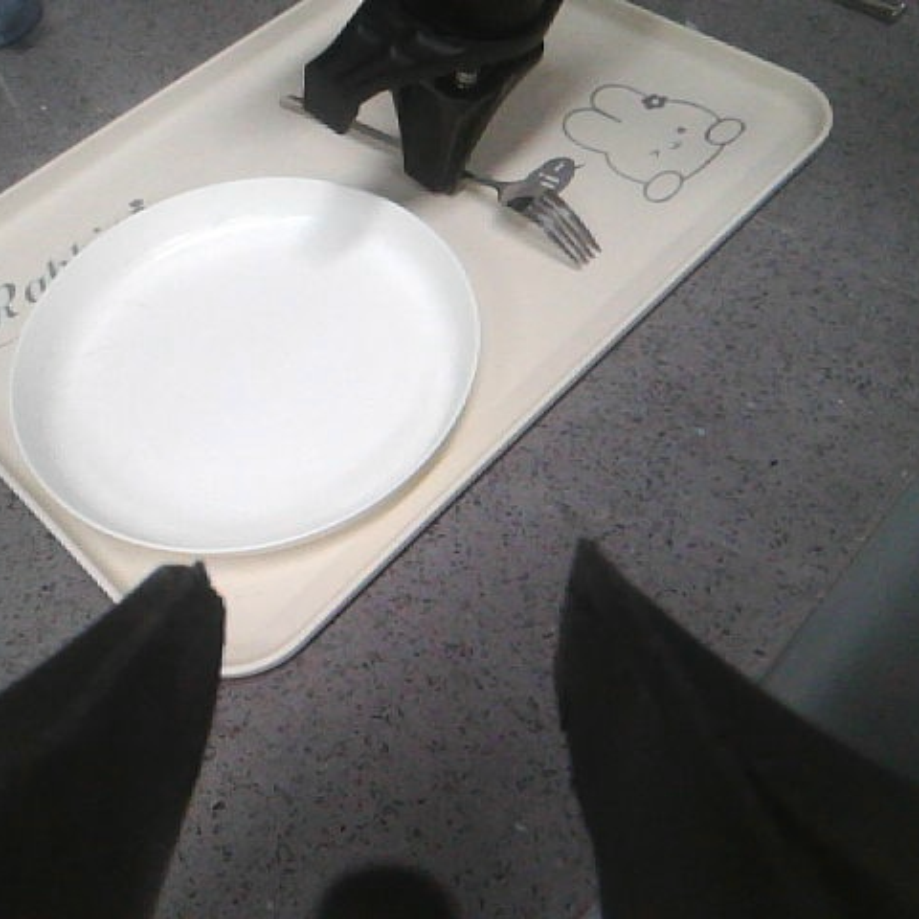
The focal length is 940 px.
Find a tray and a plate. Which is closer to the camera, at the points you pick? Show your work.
Tray: pixel (628, 85), depth ~ 46.0 cm
Plate: pixel (246, 364), depth ~ 38.0 cm
Compare the depths: 38.0 < 46.0
Closer: plate
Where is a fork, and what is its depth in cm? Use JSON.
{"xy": [531, 196], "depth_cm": 40.2}
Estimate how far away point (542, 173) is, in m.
0.432
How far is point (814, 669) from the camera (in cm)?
29.7
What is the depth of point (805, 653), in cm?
30.0
